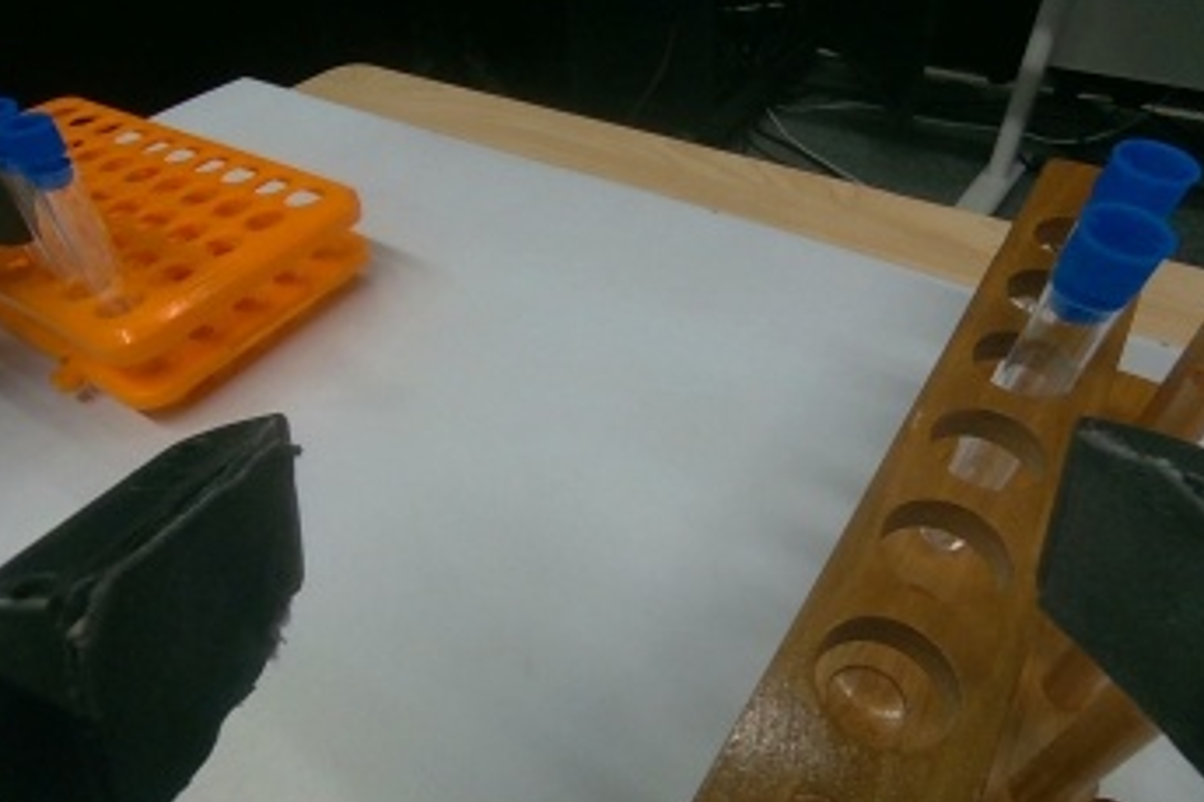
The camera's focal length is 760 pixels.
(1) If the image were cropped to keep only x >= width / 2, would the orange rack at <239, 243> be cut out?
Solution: Yes.
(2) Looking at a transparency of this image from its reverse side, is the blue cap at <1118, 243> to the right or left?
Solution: Left.
